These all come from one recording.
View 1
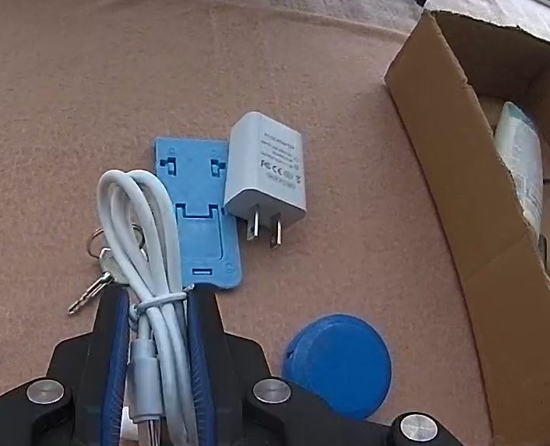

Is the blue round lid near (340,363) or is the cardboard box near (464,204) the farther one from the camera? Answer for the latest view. the cardboard box
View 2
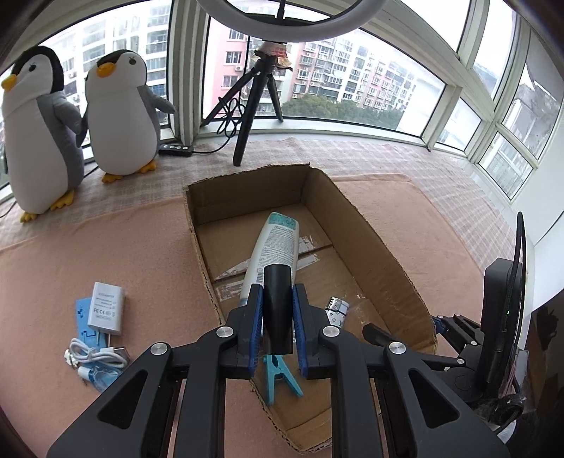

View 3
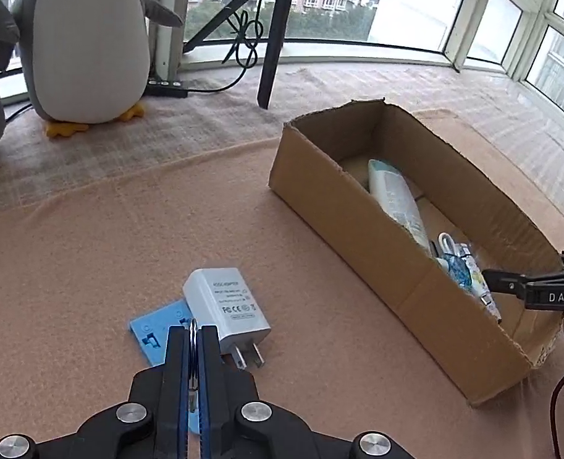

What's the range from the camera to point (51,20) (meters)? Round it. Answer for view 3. 0.23 meters
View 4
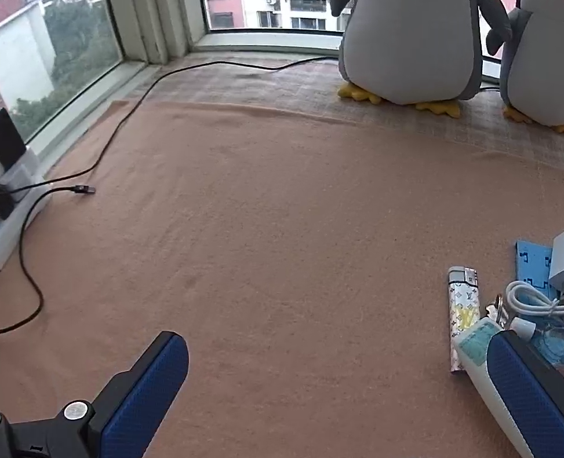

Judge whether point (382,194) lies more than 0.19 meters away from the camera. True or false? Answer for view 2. true
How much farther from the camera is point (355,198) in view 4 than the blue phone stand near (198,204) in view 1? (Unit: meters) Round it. 0.09 meters
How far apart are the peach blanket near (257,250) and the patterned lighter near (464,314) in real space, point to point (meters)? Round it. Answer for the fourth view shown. 0.16 meters
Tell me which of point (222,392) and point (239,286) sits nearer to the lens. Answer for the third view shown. point (222,392)
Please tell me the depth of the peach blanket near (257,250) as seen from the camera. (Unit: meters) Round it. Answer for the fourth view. 0.28 meters
